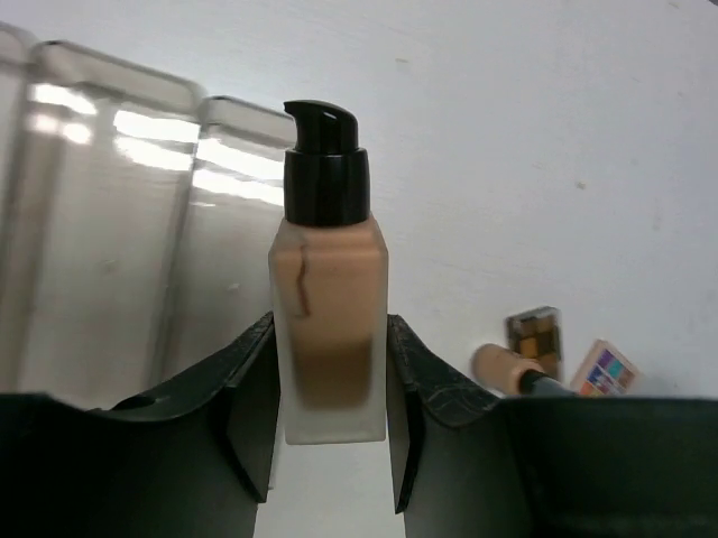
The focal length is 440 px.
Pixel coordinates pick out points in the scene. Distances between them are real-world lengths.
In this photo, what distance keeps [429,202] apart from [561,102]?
6.36 inches

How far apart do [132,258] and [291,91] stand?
6.24 inches

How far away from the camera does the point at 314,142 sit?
0.11 meters

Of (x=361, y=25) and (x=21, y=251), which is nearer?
(x=21, y=251)

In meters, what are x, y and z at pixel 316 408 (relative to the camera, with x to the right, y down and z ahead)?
(-0.010, 0.039, 0.127)

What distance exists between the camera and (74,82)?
0.880 feet

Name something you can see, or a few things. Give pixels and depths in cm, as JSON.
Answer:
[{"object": "beige bottle", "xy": [329, 304], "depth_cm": 11.5}]

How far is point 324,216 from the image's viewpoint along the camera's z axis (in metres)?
0.11

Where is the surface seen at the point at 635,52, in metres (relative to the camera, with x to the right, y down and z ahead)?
(0.272, -0.211, 0.415)

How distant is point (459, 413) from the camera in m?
0.07

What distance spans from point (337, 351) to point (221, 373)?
0.123 feet

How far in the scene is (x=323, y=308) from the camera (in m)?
0.12

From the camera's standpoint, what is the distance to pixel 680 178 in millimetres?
454

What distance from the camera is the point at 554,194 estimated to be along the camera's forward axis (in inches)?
15.77

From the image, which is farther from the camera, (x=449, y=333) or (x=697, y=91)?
(x=697, y=91)

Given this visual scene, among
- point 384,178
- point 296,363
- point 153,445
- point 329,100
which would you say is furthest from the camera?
point 384,178

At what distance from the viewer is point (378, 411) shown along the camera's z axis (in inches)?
5.13

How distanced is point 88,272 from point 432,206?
25.5 centimetres
